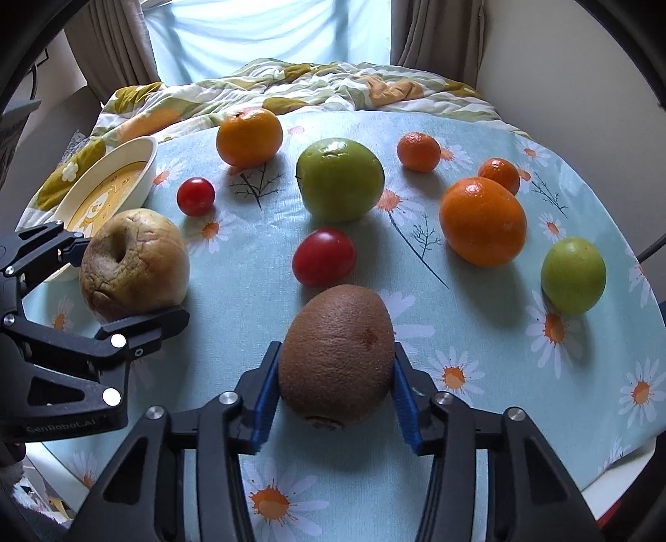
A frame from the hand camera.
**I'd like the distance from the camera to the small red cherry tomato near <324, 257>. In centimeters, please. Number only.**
13.0

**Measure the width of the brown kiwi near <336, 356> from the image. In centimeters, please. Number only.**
4.6

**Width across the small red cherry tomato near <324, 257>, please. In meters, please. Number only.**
0.035

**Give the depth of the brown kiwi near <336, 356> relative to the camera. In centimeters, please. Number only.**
9.2

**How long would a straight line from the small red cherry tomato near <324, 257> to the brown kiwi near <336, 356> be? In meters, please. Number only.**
0.056

